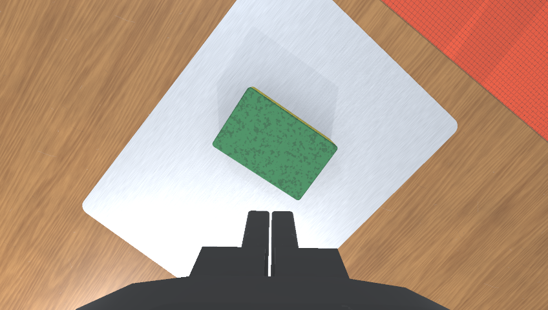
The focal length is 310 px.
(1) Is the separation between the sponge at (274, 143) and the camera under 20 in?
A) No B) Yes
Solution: B) Yes
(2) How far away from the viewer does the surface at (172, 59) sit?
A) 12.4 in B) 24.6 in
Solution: A) 12.4 in
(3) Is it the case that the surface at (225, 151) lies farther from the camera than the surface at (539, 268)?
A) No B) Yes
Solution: A) No
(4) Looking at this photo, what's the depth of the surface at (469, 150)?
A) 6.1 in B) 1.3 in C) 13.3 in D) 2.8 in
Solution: C) 13.3 in
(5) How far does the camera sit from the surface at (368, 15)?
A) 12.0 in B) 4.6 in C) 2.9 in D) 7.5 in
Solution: A) 12.0 in
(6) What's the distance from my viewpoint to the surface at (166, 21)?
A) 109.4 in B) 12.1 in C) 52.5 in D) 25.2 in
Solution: B) 12.1 in
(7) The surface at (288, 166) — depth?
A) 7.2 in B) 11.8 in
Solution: B) 11.8 in
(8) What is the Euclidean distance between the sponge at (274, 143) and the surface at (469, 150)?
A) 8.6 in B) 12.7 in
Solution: A) 8.6 in
